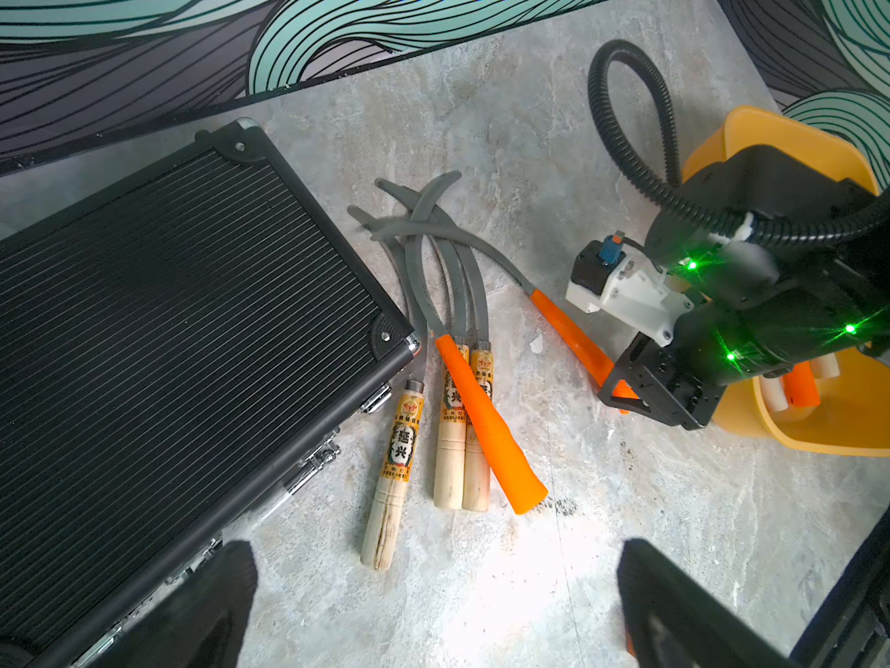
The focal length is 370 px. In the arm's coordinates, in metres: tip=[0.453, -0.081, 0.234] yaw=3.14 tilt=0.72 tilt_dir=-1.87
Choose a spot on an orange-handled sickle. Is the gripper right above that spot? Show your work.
Orange-handled sickle: at (573, 341)
Going straight down, the gripper lands at: (367, 466)
Offset right in the picture ≈ 0.197 m
Offset up in the picture ≈ 0.106 m
Picture right, in the arm's axes = (cos(yaw), sin(yaw)) = (cos(3.14), sin(3.14)) = (-1.000, 0.002)
Picture up, in the arm's axes = (-sin(yaw), cos(yaw)) = (-0.002, -1.000)
Move = offset right × picture right + offset up × picture up = 0.197 × (-1.000, 0.002) + 0.106 × (-0.002, -1.000) = (-0.197, -0.106) m
New position = tip + move = (0.453, -0.081) + (-0.197, -0.106) = (0.256, -0.187) m
Length of the move = √((-0.197)² + (-0.106)²) = 0.224 m
Lined up (within 0.02 m)? 0.224 ≥ 0.02, so no
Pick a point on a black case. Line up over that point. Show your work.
Black case: at (139, 347)
Going straight down, the gripper lands at: (367, 466)
Offset right in the picture ≈ -0.144 m
Offset up in the picture ≈ 0.075 m
Picture right, in the arm's axes = (cos(yaw), sin(yaw)) = (cos(3.14), sin(3.14)) = (-1.000, 0.002)
Picture up, in the arm's axes = (-sin(yaw), cos(yaw)) = (-0.002, -1.000)
Move = offset right × picture right + offset up × picture up = -0.144 × (-1.000, 0.002) + 0.075 × (-0.002, -1.000) = (0.144, -0.075) m
New position = tip + move = (0.453, -0.081) + (0.144, -0.075) = (0.597, -0.156) m
Length of the move = √(0.144² + (-0.075)²) = 0.162 m
Lined up to begin with (within 0.02 m)? 0.162 ≥ 0.02, so no
